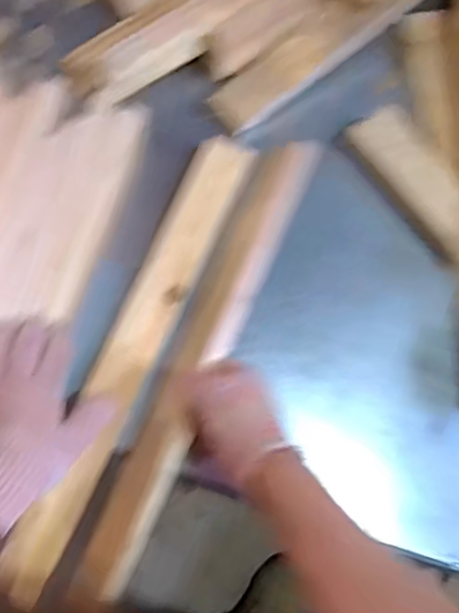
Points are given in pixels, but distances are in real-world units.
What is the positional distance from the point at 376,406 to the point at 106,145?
1.291ft

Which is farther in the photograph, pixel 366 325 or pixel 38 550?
pixel 366 325

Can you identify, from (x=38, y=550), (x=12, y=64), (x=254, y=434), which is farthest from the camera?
(x=12, y=64)

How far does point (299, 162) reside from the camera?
0.625 meters

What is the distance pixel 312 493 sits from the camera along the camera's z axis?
0.414 metres

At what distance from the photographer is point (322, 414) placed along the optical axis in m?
0.644

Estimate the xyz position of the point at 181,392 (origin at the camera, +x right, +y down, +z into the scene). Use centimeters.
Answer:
(-4.6, 8.2, 53.6)

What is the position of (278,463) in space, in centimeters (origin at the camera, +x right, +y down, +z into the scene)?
(3.5, 11.7, 43.0)

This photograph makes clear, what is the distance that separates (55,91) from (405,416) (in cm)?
51.0

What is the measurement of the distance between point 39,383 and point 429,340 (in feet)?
1.304

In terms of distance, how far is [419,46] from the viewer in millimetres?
710

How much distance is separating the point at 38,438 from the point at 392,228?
41.0cm

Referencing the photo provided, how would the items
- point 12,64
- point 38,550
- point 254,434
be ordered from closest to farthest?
point 254,434 < point 38,550 < point 12,64

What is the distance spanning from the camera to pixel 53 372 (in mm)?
488

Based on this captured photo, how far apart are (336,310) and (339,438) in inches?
5.47

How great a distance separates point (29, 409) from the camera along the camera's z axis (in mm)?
457

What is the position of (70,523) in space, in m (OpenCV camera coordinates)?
(-0.149, 0.205, 0.519)

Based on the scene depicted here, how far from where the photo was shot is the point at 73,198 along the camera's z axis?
1.845ft

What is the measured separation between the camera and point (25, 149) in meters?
0.586

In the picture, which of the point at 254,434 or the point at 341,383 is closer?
the point at 254,434

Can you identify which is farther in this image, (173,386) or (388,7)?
(388,7)

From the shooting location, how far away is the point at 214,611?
1.222 m

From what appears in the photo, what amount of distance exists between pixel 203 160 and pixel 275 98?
0.123 m
